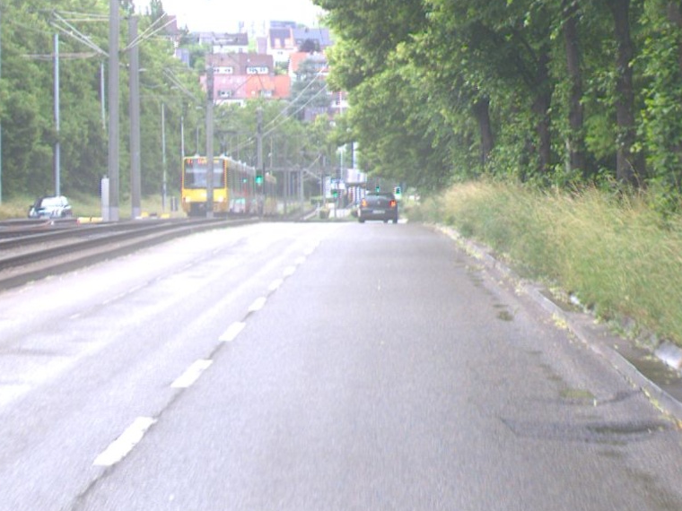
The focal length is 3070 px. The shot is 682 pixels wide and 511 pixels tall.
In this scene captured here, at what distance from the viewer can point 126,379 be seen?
22349mm

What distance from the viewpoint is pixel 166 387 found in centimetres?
2135

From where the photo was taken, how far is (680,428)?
62.6 feet

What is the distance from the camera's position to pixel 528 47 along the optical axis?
216 feet

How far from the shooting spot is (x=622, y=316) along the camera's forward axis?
28.4m

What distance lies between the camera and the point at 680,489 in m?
15.5

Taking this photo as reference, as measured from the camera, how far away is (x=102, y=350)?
1018 inches

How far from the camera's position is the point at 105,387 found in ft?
69.9
